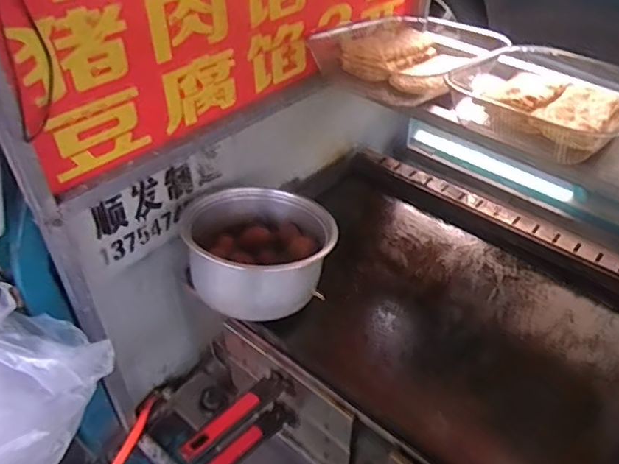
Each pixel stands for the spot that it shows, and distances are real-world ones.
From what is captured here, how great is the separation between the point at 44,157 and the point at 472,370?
0.671m

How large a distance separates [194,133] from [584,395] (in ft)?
2.332

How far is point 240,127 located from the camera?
3.013 feet

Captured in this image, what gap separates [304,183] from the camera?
1172 millimetres

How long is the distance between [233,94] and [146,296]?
39.2cm

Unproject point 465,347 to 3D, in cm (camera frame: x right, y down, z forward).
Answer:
(24.7, 18.3, 85.0)

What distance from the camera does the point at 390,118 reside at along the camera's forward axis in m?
1.296

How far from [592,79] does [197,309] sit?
0.869m

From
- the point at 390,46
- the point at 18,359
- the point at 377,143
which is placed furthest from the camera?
the point at 377,143

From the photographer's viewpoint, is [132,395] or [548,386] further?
[132,395]

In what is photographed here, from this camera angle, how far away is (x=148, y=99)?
782mm

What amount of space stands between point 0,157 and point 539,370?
0.790m

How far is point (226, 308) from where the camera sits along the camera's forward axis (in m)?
0.855

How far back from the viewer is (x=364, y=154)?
48.41 inches

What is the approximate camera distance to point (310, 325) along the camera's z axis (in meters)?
0.905

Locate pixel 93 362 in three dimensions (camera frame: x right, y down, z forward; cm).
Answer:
(-28.1, 17.1, 71.2)

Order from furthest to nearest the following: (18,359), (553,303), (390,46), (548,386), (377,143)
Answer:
(377,143)
(390,46)
(553,303)
(548,386)
(18,359)

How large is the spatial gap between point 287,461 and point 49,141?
2.379 feet

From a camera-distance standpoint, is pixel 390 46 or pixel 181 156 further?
pixel 390 46

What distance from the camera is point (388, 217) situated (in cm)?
110.2

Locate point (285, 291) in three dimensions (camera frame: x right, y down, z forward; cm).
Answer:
(-3.7, 9.3, 84.9)

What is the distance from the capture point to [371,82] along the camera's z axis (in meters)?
0.998
